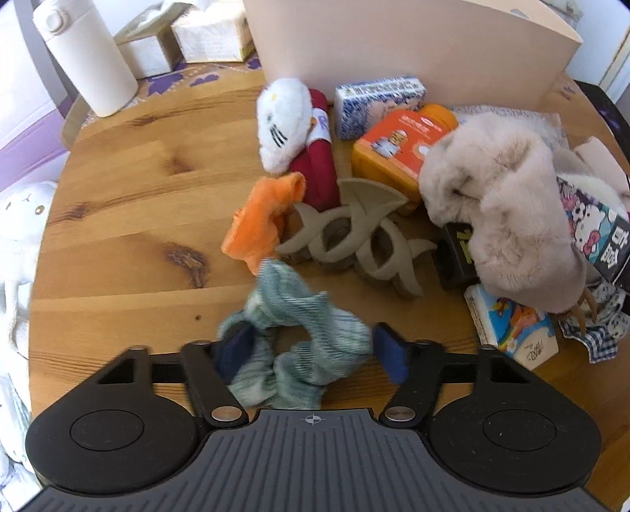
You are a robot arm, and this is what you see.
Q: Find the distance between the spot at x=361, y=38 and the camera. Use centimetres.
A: Close to 15 cm.
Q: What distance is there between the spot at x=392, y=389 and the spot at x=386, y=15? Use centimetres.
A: Approximately 23 cm.
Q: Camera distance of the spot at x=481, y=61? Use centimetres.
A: The spot at x=481, y=61 sits about 16 cm away.
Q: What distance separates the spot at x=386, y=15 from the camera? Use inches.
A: Estimated at 5 in.
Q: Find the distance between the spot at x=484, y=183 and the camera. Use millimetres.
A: Around 114 mm.
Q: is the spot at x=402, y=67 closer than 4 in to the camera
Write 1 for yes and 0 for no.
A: 0
